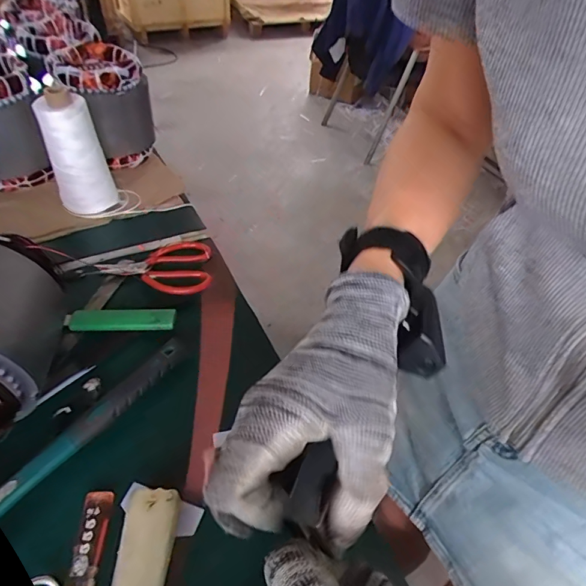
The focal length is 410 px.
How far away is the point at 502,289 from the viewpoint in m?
0.294

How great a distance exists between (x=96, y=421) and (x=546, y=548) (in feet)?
1.322

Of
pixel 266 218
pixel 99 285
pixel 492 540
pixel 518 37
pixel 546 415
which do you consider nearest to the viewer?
pixel 518 37

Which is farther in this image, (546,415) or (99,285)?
(99,285)

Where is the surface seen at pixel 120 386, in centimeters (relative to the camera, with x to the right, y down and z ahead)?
(-17.0, 9.2, 40.7)

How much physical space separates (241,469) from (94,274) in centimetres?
43.5

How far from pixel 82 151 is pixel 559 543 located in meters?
0.666

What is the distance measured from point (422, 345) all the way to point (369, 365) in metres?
0.076

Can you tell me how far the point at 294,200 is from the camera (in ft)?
6.301

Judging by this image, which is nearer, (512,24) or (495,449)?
(512,24)

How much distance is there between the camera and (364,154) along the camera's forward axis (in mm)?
2400

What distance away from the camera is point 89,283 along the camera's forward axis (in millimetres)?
525

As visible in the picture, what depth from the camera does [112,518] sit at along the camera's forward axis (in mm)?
344

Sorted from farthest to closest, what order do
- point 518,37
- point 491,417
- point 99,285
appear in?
point 99,285 > point 491,417 > point 518,37

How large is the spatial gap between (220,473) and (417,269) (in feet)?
0.533

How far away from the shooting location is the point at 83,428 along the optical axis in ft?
1.235

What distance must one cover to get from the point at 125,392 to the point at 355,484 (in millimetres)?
293

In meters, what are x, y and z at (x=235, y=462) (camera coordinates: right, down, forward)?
(-0.025, 0.073, 0.178)

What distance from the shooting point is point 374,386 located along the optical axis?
0.659 feet

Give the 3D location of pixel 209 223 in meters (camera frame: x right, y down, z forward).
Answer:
(-0.349, -0.292, 1.728)

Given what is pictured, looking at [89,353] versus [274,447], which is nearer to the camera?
[274,447]

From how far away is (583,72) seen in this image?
0.156 m

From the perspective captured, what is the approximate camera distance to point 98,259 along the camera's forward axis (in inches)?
21.81
